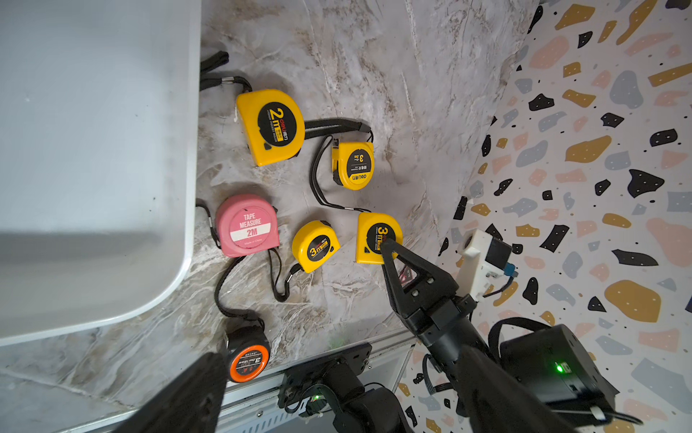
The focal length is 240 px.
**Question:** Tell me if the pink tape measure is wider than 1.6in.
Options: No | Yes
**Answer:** Yes

